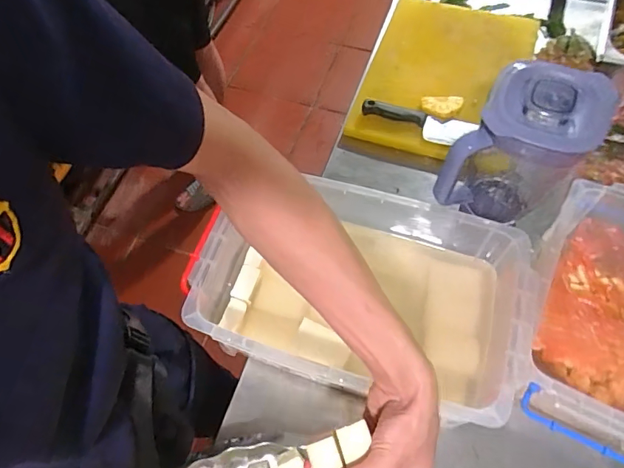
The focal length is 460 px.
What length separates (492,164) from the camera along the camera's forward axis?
78.3 centimetres

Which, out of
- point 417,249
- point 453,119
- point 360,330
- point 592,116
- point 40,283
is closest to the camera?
point 40,283

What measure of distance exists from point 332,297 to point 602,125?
39.5cm

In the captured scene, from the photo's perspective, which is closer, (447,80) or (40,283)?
(40,283)

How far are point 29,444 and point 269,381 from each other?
0.42m

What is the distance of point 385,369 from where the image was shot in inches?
15.08

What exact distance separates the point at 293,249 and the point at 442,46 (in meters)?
0.73

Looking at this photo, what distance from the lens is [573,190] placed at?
2.105 ft

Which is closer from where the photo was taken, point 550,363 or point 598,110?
point 598,110

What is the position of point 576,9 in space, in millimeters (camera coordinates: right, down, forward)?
(583, -495, 1023)

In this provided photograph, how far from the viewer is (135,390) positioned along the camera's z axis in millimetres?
460

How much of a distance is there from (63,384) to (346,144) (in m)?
0.64

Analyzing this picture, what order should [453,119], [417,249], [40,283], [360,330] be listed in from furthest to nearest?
1. [453,119]
2. [417,249]
3. [360,330]
4. [40,283]

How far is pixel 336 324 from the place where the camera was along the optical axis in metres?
0.39

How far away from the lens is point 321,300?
383mm

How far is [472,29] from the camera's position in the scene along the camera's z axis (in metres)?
0.94

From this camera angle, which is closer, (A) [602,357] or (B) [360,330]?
(B) [360,330]

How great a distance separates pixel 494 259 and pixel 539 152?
0.16 metres

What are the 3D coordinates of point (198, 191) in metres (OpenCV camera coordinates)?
(-0.418, -0.156, 1.659)

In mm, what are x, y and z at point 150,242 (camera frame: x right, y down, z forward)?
(-610, 32, 1698)

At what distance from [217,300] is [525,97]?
46.9cm

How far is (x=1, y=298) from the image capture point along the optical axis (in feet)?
0.89

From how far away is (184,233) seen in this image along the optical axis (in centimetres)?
167.1
